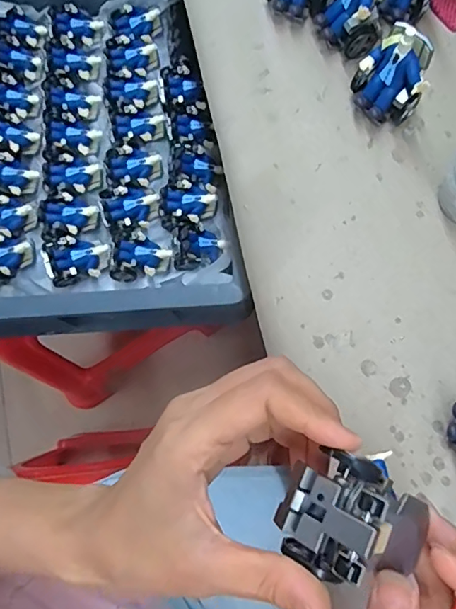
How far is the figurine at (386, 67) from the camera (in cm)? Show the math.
Edge pixels: (428, 39), (363, 111)
Physical span ≈ 6.9 cm
Span in pixels = √((428 − 363)² + (111 − 39)²) = 97 px
Focal length ≈ 500 px
Depth = focal length × physical span / span in pixels = 500 × 6.9 / 97 = 35.6 cm
